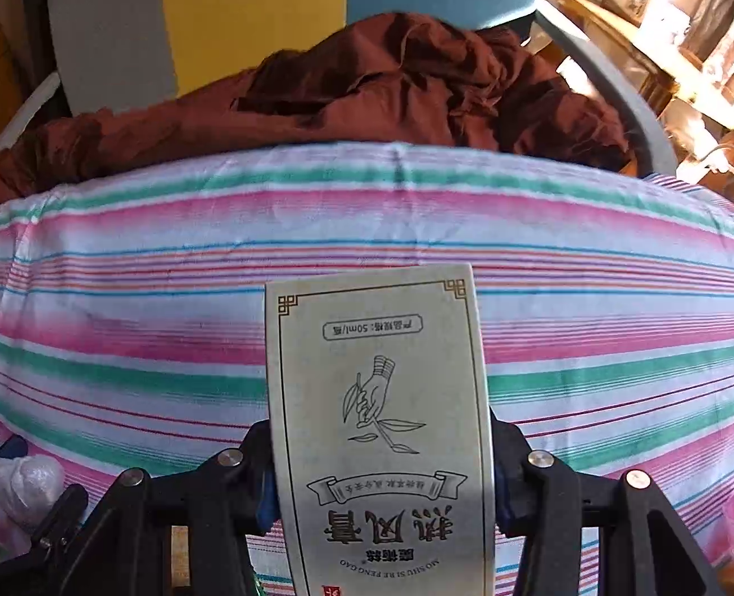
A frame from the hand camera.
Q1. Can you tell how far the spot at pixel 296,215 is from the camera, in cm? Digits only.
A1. 20.0

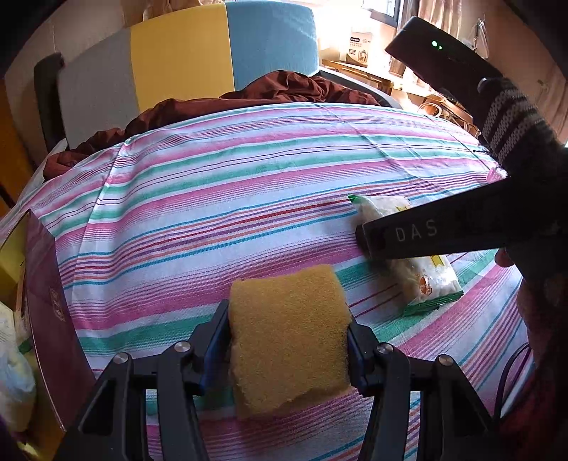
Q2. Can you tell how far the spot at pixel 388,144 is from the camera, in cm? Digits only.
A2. 26.9

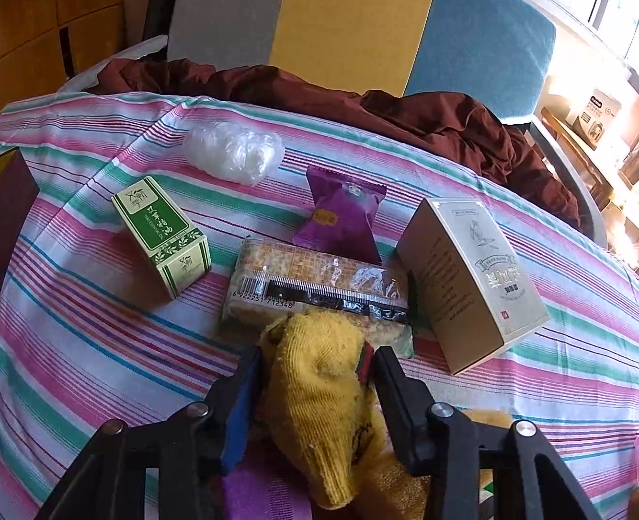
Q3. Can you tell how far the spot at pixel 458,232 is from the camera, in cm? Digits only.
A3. 15.4

